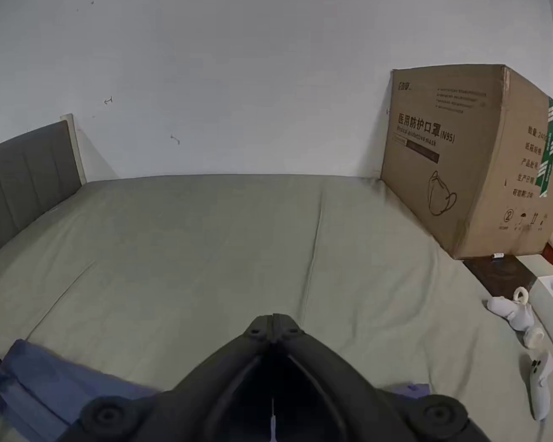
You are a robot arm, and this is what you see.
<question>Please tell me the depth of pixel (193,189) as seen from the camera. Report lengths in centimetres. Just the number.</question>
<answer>86.6</answer>
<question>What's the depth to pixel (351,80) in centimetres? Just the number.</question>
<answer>83.0</answer>
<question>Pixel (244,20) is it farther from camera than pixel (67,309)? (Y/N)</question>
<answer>Y</answer>
